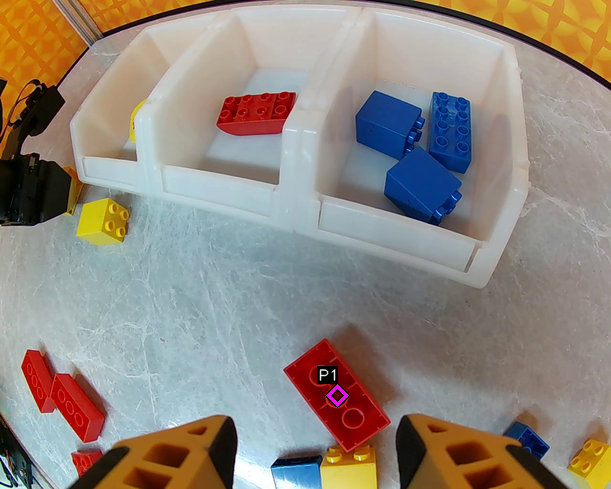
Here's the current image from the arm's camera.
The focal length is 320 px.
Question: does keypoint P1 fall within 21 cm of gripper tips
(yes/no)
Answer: Yes.

